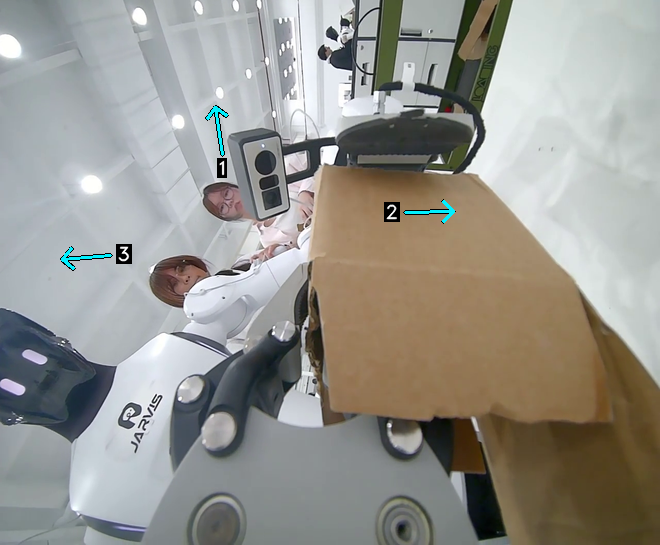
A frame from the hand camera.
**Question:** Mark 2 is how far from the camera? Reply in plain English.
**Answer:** In camera coordinates, mark 2 has a depth of 0.10 meters.

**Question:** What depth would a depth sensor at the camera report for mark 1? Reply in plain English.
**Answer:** In camera coordinates, mark 1 has a depth of 4.79 meters.

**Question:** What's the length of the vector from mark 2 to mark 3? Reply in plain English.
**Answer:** The real-world distance between mark 2 and mark 3 is approximately 4.33 meters.

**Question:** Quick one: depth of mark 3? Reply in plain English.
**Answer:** As far as I can tell, mark 3 is 2.92 meters from the camera.

